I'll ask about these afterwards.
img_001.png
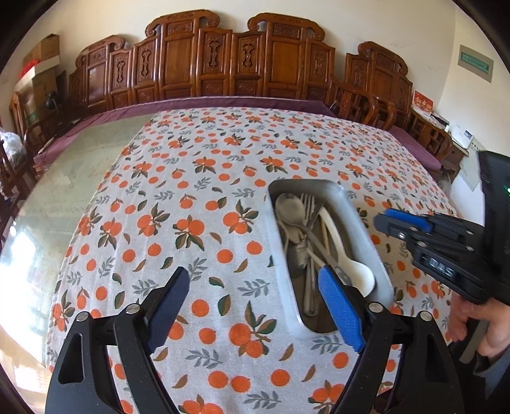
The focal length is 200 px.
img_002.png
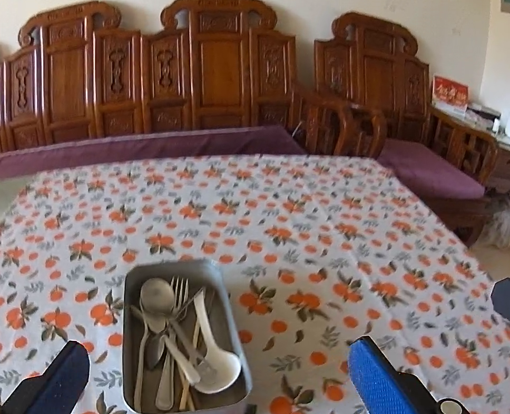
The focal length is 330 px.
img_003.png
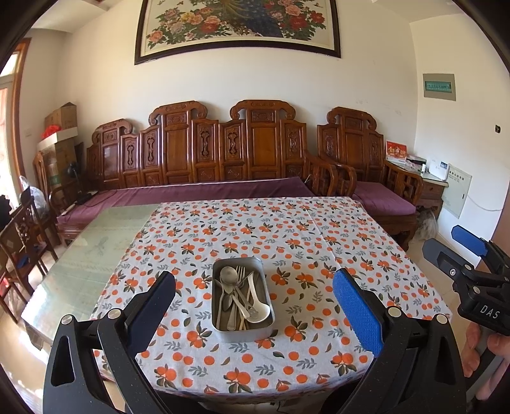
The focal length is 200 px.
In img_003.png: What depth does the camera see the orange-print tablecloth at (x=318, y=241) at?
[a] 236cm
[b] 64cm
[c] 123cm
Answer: b
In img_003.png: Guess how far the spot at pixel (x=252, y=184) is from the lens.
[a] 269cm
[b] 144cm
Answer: b
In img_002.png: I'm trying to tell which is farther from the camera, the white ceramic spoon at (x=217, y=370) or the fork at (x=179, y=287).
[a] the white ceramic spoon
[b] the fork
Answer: b
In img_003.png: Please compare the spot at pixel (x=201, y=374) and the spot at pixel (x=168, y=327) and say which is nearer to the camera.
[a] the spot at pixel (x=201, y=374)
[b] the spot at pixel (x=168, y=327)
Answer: a
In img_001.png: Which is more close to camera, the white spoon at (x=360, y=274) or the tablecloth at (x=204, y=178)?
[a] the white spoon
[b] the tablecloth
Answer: a
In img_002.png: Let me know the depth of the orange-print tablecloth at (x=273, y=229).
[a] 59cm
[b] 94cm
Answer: a
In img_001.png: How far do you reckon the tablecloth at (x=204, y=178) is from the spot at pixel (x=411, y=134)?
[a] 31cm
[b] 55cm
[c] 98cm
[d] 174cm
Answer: d
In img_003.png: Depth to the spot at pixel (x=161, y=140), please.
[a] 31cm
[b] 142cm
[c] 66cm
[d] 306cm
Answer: b
